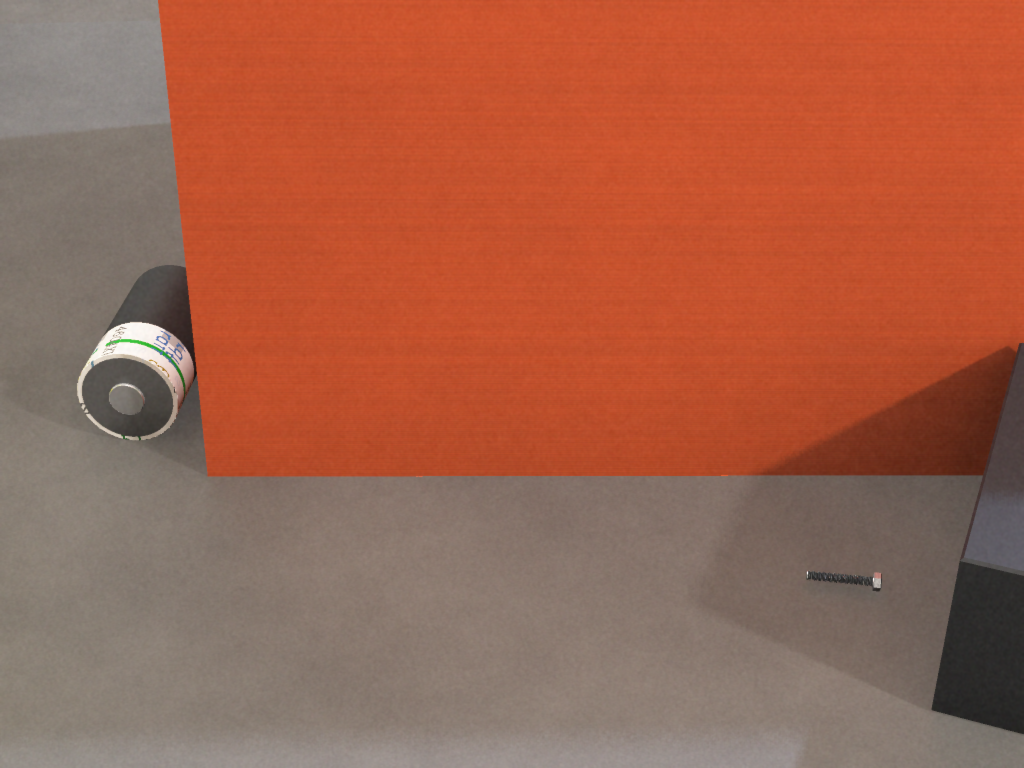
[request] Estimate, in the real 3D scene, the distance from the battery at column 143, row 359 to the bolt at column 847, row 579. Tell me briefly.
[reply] Roughly 8.9 inches in a straight line.
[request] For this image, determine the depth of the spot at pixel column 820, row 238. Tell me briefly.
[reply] Depth: 19.0 inches.
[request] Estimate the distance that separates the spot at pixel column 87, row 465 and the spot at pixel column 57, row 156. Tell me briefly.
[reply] About 9.8 inches.
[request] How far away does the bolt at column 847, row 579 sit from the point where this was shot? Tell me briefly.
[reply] 18.7 inches from the camera.
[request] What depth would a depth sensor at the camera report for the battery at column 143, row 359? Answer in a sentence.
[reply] It's 20.6 inches away.
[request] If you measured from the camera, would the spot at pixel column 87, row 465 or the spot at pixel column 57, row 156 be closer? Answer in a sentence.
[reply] That would be the spot at pixel column 87, row 465.
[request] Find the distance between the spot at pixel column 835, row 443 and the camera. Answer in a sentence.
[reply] It's roughly 20.5 inches from the lens.
